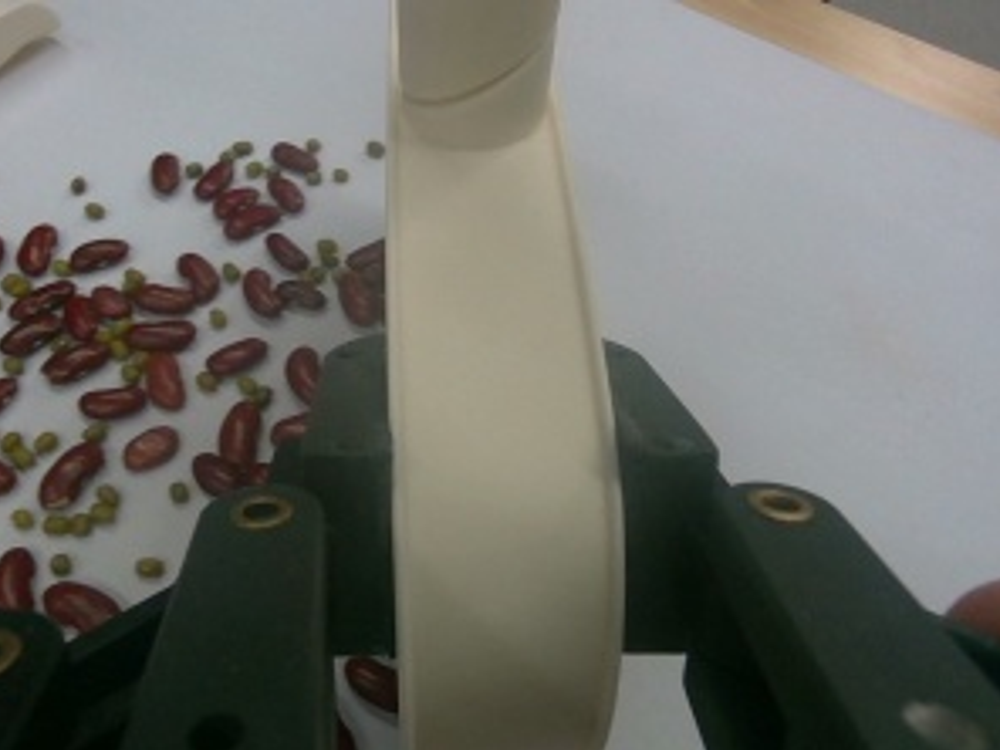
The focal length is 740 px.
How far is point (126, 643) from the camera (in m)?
0.068
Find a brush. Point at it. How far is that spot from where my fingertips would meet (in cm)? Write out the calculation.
Where the fingertips would meet: pixel (483, 448), depth ≈ 11.2 cm
Brush: pixel (494, 339), depth ≈ 8.7 cm
Forward = object depth - fingertip depth = 8.7 - 11.2 = -2.5 cm
Right of the fingertips ≈ -0.1 cm
Down from the fingertips ≈ -1.4 cm
Total distance = sqrt(forward^2 + right^2 + down^2) = sqrt((-2.5)^2 + (-0.1)^2 + (-1.4)^2) = 2.9 cm
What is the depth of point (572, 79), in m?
0.266
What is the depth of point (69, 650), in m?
0.061
